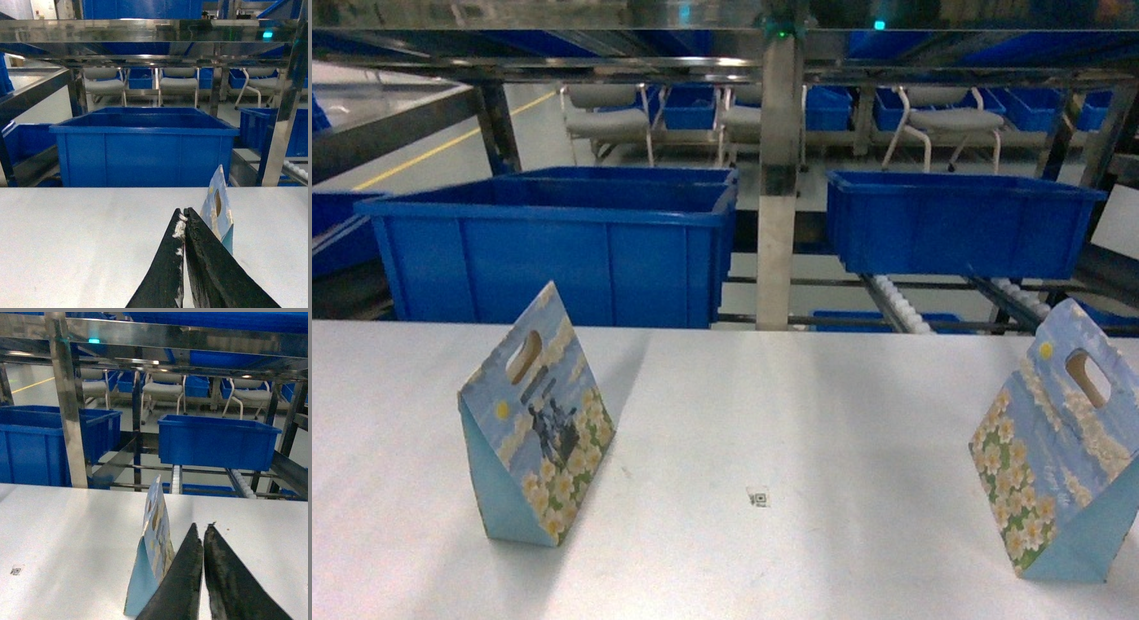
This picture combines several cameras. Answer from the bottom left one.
* **the flower bag located at 154,533 alignment move from the gripper's centerline (inches):** left by 2, then down by 6
* **the flower bag located at 154,533 along-axis offset from fingertips (inches):** 6
